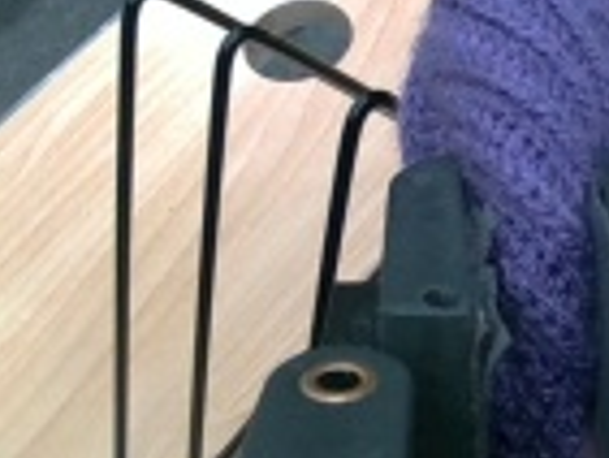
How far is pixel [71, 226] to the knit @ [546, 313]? 32.3 centimetres
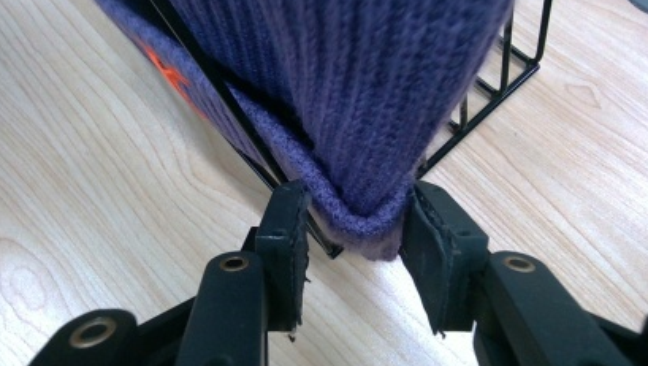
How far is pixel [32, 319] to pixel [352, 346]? 15.1 centimetres
